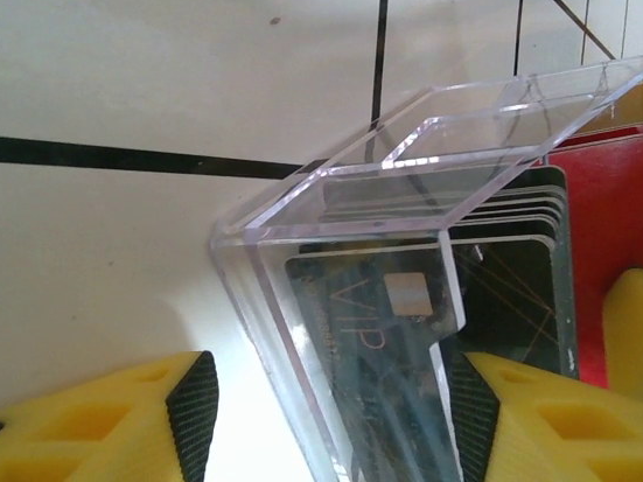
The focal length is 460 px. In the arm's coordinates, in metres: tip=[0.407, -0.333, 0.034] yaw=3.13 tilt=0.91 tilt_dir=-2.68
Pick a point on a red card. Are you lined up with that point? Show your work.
Red card: pixel (610, 173)
Where the gripper would land if lowered vertically: (256, 341)
Gap right in the image ≈ 0.058 m
Gap up in the image ≈ 0.041 m
Image right, in the arm's axes = (cos(yaw), sin(yaw)) = (cos(3.13), sin(3.13)) = (-1.000, 0.012)
Image up, in the arm's axes = (-sin(yaw), cos(yaw)) = (-0.012, -1.000)
Move = gap right * image right + gap up * image up = 0.058 * (-1.000, 0.012) + 0.041 * (-0.012, -1.000) = (-0.058, -0.040) m
Goal = tip + move = (0.407, -0.333) + (-0.058, -0.040) = (0.349, -0.373) m
Distance to move = sqrt((-0.058)^2 + (-0.040)^2) = 0.070 m
Lined up (within 0.02 m)? 0.070 >= 0.02, so no
